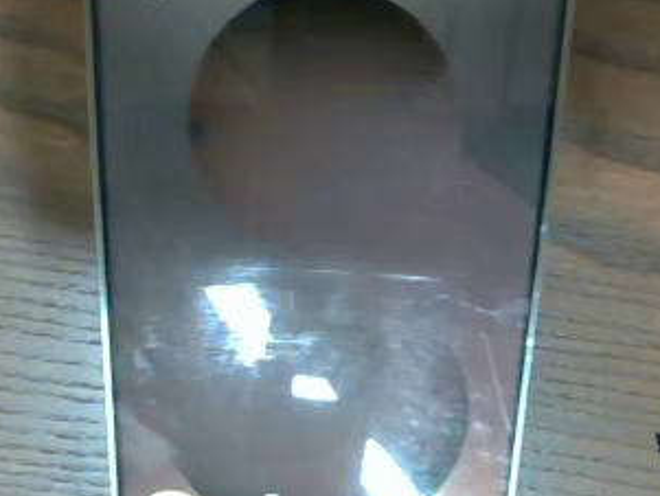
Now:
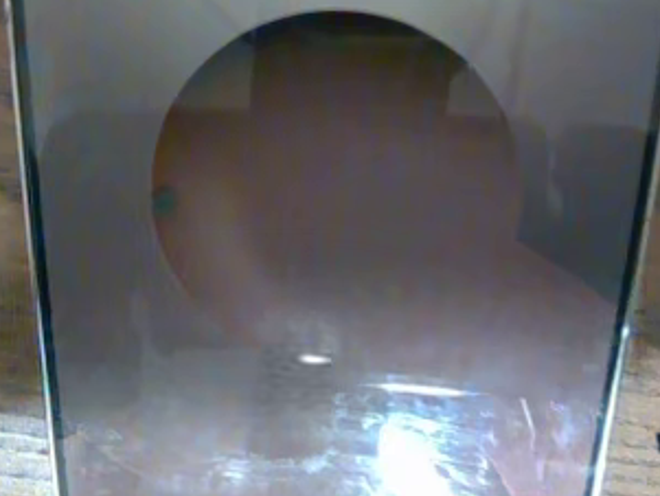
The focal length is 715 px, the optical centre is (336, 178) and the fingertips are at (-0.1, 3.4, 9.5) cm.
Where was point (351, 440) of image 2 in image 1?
[337, 319]
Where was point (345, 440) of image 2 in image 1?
[332, 319]
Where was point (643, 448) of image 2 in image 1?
[568, 339]
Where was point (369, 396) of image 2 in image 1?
[351, 286]
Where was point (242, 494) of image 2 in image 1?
[252, 365]
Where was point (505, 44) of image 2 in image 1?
[445, 10]
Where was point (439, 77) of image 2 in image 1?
[403, 34]
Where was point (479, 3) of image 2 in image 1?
out of view
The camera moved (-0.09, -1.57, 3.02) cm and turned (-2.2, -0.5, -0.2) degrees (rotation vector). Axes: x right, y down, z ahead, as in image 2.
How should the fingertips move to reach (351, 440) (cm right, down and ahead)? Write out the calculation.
In image 1: (337, 319)
Lens distortion: small
Without the rotation = (337, 319) rotated by (2.2, 0.5, 0.2) degrees = (343, 291)
Shift in y = 291 - 440 = -149 px
Pixels from centre = 291 - 178 = 113 px
Depth = (focal length · move down - pixels from centre · move ahead) / shift = (715 · (-1.57) - 113 · 3.02) / (-149) = (-1122.55 - 341.26) / (-149) = -1463.81 / (-149) = 9.8 cm
Right of the camera = (x - centre x) · depth / focal length = (351 - 336) · 9.8 / 715 = 0.2 cm
Down from the camera = (y - centre y) · depth / focal length = (440 - 178) · 9.8 / 715 = 3.6 cm
Offset = (right, down, depth) - fingertips = (0.2, 3.6, 9.8) - (-0.1, 3.4, 9.5) = (0.3, 0.2, 0.3) cm
Between the fingers? yes
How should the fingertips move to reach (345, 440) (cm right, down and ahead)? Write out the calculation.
In image 1: (332, 319)
Lens distortion: small
Without the rotation = (332, 319) rotated by (2.2, 0.5, 0.2) degrees = (338, 291)
Shift in y = 291 - 440 = -149 px
Pixels from centre = 291 - 178 = 113 px
Depth = (focal length · move down - pixels from centre · move ahead) / shift = (715 · (-1.57) - 113 · 3.02) / (-149) = (-1122.55 - 341.26) / (-149) = -1463.81 / (-149) = 9.8 cm
Right of the camera = (x - centre x) · depth / focal length = (345 - 336) · 9.8 / 715 = 0.1 cm
Down from the camera = (y - centre y) · depth / focal length = (440 - 178) · 9.8 / 715 = 3.6 cm
Offset = (right, down, depth) - fingertips = (0.1, 3.6, 9.8) - (-0.1, 3.4, 9.5) = (0.2, 0.2, 0.3) cm
Between the fingers? yes
